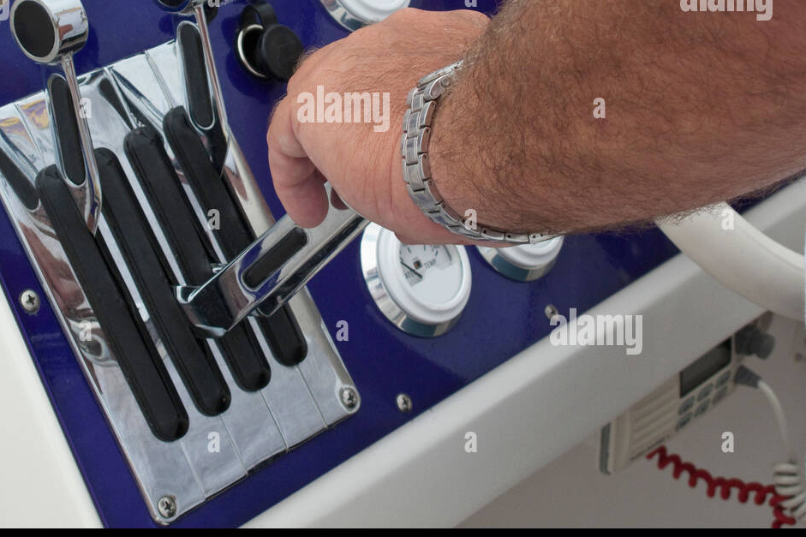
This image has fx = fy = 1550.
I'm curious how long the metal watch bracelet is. Maybe 0.070 m.
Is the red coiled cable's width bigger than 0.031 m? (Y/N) N
